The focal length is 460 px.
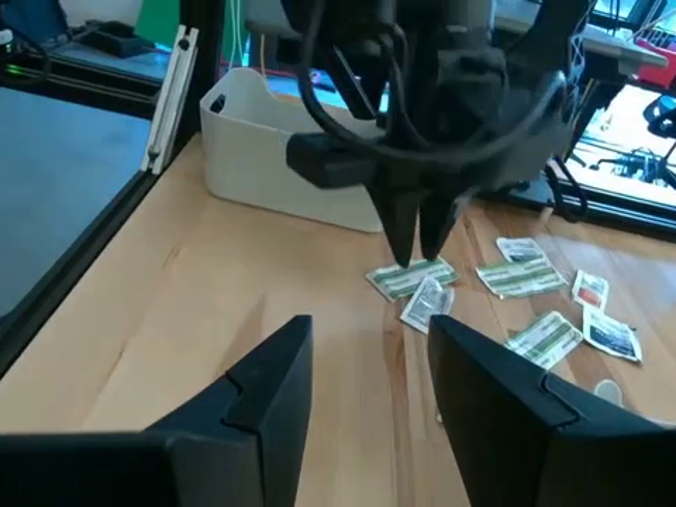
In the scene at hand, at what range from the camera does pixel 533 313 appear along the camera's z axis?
39.2 centimetres

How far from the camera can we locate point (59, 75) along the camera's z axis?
1.756 ft

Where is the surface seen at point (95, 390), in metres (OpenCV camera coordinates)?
(-0.133, 0.075, 0.248)

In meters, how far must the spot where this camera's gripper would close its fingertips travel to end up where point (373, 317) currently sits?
0.237

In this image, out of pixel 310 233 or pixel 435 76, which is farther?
pixel 310 233

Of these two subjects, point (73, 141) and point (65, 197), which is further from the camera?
point (73, 141)

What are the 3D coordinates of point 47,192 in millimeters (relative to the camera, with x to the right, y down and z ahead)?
(-1082, -227, 1677)

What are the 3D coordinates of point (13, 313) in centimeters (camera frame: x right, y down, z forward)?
(-19.7, 3.6, 27.3)

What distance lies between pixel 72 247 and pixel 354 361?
220mm

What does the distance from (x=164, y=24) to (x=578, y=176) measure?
9.905 feet

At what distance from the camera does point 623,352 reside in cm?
37.6

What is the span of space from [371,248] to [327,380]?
0.155m

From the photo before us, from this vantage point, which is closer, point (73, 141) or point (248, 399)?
point (248, 399)

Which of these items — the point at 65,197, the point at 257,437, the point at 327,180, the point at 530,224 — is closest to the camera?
the point at 257,437

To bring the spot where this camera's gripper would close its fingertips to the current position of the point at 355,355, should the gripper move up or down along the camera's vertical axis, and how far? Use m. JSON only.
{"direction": "down", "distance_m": 0.051}

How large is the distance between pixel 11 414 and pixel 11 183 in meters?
1.814

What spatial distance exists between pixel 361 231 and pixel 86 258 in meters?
0.230

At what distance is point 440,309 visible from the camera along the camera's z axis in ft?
1.203

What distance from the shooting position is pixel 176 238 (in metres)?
0.363

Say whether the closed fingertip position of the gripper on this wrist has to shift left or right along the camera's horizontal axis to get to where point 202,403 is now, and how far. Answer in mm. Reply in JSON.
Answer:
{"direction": "left", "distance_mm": 29}

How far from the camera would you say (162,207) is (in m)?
0.391

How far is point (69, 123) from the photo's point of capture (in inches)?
83.53

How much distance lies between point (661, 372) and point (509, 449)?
0.386 meters

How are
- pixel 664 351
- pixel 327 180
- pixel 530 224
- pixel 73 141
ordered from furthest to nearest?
pixel 73 141 → pixel 530 224 → pixel 664 351 → pixel 327 180

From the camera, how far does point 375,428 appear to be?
26.9 centimetres

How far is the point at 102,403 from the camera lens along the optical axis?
24.3cm

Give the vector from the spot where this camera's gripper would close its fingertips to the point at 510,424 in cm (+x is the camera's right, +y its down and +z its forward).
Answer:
(1.6, 0.7, -4.2)
